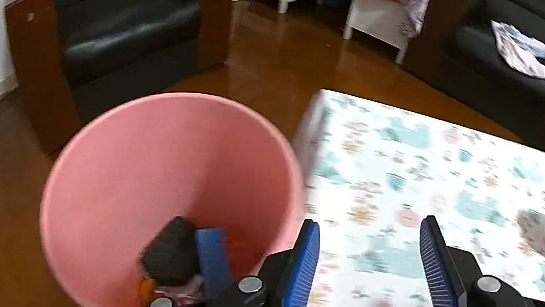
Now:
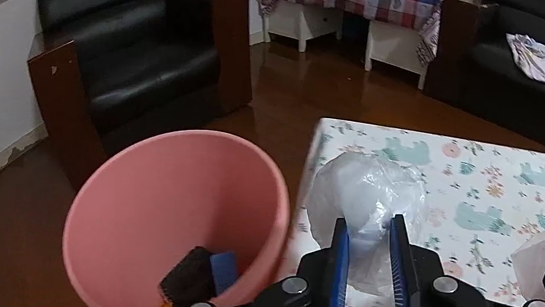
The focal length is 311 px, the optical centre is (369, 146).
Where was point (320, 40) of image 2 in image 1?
[301, 2]
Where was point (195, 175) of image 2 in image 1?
[184, 142]
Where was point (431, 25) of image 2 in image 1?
[418, 2]
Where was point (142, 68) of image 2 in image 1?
[121, 18]
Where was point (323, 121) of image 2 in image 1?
[324, 92]
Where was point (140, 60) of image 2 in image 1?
[119, 10]
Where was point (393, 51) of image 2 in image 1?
[376, 22]
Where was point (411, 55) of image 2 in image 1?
[393, 29]
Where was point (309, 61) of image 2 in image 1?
[287, 23]
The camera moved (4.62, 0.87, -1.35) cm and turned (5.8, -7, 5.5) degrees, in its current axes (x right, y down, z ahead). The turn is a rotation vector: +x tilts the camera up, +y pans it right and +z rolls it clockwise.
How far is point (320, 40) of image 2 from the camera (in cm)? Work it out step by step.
Match in image 1: (301, 2)
Lens distortion: too large to triangulate
Depth ≈ 223.8 cm
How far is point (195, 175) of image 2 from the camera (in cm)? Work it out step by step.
Match in image 1: (184, 142)
Lens distortion: too large to triangulate
Depth ≈ 32.0 cm
